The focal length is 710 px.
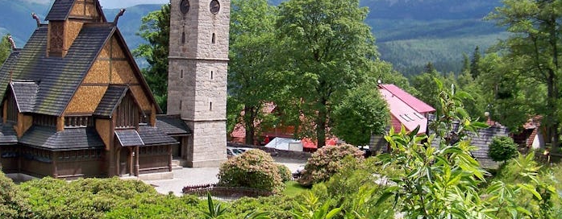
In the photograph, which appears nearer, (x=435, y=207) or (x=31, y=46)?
(x=435, y=207)

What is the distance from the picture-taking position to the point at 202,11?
36.6m

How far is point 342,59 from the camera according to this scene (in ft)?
139

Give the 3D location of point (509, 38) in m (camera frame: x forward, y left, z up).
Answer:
(35.94, -11.49, 3.59)

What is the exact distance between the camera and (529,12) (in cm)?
3378

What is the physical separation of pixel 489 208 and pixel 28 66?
31.7 meters

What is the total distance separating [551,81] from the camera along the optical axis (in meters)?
35.1

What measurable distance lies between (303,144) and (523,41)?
2169 cm

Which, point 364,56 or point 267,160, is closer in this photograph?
point 267,160

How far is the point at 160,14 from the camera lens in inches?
1961

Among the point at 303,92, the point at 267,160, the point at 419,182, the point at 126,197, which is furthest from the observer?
the point at 303,92

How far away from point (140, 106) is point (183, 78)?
470cm

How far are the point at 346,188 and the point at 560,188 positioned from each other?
14.4 feet

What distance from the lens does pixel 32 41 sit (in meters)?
36.0

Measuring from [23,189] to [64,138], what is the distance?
7394mm

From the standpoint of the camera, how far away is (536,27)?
3434cm

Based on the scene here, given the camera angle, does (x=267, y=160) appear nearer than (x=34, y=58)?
Yes

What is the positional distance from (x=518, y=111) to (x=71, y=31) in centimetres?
2220

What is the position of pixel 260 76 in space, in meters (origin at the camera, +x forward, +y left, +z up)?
(44.43, 1.27, 2.05)

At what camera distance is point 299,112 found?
44.1 metres

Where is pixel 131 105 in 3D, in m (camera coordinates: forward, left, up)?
(32.15, 6.87, 0.20)

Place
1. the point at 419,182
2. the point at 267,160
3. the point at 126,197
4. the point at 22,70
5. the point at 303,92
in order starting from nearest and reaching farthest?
the point at 419,182 < the point at 126,197 < the point at 267,160 < the point at 22,70 < the point at 303,92

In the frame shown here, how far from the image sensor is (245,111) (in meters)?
48.2
